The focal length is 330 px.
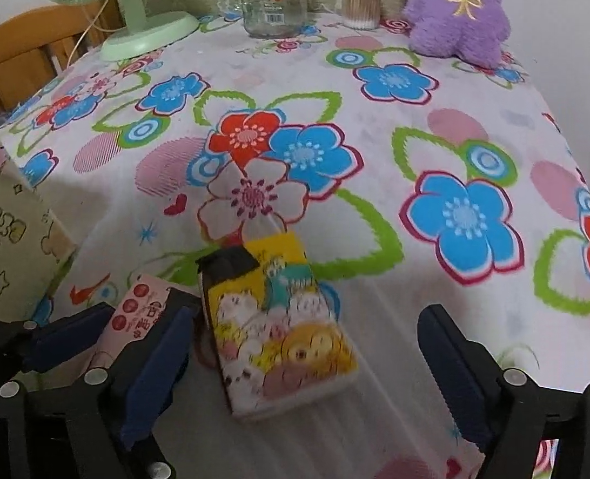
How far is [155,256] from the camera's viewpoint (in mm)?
178

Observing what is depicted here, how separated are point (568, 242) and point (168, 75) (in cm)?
40.7

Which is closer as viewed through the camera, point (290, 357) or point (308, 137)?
point (290, 357)

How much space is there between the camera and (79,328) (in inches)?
4.93

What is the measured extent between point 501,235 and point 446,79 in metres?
0.200

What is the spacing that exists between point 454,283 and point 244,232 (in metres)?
0.116

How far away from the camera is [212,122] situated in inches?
9.98

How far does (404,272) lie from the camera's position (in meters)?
0.163

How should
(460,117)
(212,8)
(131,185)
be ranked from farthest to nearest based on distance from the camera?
(212,8) → (460,117) → (131,185)

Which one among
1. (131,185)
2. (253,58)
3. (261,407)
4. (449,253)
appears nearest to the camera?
(261,407)

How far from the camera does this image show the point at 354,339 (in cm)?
14.4

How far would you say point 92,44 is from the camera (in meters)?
0.518

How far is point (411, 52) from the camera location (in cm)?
32.7

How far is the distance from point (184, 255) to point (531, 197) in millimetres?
228

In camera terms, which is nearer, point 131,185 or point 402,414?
point 402,414

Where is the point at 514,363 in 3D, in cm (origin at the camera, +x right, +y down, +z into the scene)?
(10.4, 6.2, 12.7)

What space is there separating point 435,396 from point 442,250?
7.9 cm

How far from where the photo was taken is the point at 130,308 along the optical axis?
14.8 cm

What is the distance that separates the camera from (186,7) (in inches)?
18.73

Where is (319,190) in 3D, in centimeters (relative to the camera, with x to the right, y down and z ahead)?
(1.5, -2.9, 20.0)

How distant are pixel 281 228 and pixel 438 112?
174 millimetres

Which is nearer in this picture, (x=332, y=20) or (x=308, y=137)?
(x=308, y=137)

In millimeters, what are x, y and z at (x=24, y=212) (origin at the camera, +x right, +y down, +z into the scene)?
(-147, -12, 137)
